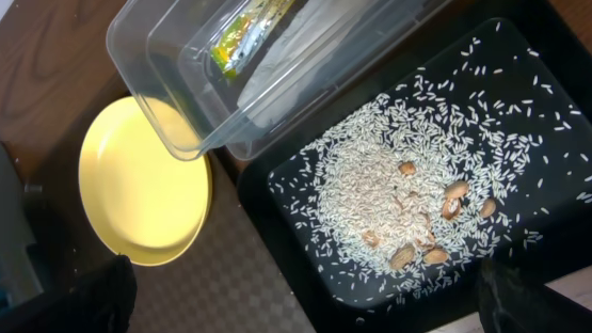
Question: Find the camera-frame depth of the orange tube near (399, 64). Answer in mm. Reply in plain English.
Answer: I can't answer that: there isn't an orange tube in the photo.

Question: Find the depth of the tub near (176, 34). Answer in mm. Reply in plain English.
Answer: The camera is 311 mm from the tub near (176, 34).

